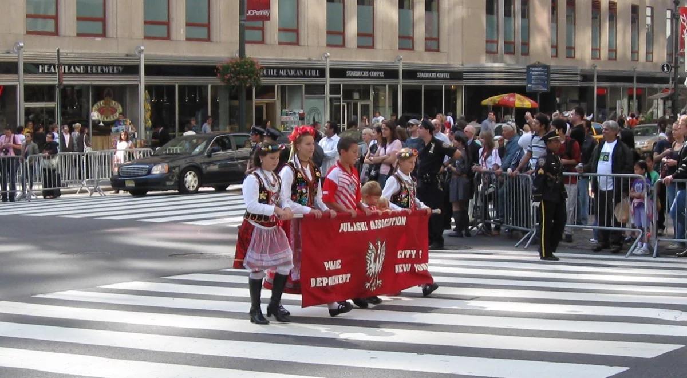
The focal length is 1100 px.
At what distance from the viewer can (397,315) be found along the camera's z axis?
10195mm

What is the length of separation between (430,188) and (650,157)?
3539 millimetres

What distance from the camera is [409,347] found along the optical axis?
868 cm

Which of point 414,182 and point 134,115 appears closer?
point 414,182

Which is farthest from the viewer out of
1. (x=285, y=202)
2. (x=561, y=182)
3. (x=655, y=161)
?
(x=655, y=161)

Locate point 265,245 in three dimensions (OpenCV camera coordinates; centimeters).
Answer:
(-67, 49, 948)

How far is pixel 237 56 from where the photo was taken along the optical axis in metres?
41.0

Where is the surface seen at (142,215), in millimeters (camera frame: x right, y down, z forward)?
(-3937, 511, 21547)

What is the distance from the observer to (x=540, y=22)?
187 ft

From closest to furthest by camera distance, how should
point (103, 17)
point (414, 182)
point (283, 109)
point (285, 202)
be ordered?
1. point (285, 202)
2. point (414, 182)
3. point (103, 17)
4. point (283, 109)

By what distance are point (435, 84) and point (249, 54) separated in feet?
37.8

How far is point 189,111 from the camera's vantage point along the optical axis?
40406 millimetres

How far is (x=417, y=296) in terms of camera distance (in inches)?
449

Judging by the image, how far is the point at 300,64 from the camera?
144 feet

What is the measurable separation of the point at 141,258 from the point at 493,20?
41.7m

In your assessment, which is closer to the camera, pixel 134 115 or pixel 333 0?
pixel 134 115

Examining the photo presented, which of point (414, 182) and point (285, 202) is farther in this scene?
point (414, 182)

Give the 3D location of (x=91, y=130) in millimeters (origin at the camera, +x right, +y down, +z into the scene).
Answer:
(-8489, -1975, 36969)

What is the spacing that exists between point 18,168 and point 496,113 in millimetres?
32907

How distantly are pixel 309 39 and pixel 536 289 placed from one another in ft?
111

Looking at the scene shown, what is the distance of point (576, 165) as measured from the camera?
16828 mm

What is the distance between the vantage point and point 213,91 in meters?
41.2

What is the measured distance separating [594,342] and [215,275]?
5.86 meters
